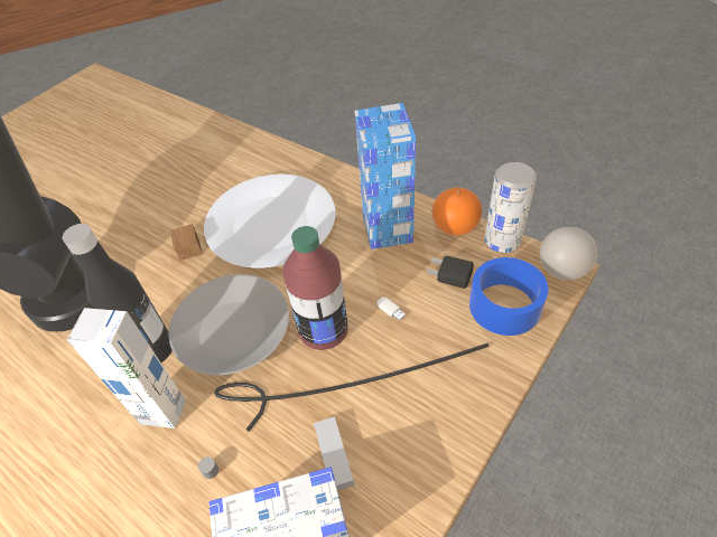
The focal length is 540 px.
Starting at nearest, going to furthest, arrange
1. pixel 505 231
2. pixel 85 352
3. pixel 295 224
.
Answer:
pixel 85 352
pixel 505 231
pixel 295 224

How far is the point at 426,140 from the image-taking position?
214.3 cm

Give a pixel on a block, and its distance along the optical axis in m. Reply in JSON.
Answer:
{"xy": [334, 452], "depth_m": 0.617}

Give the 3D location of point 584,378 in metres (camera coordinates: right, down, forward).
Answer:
(0.590, 0.289, 1.449)

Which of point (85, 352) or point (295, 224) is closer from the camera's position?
point (85, 352)

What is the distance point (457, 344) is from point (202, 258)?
413 mm

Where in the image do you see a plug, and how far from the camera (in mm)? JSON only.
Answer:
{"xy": [390, 308], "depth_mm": 751}

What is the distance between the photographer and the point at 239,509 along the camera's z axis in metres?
0.523

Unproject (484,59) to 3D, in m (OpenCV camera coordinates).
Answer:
(0.571, -0.950, 2.495)

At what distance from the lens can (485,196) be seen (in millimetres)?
1918

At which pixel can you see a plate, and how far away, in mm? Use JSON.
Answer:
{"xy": [267, 218], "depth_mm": 890}

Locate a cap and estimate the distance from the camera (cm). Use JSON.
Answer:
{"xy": [208, 468], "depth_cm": 61.0}

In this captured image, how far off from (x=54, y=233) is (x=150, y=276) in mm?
162

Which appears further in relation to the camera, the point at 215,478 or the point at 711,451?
the point at 711,451

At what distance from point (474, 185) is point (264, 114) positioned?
974 millimetres

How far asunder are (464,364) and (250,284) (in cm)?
31.9

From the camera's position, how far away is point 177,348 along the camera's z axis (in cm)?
71.5

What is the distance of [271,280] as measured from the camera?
0.809m

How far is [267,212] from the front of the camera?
2.953 feet

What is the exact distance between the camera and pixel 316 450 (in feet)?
2.089

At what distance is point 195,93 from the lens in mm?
2487
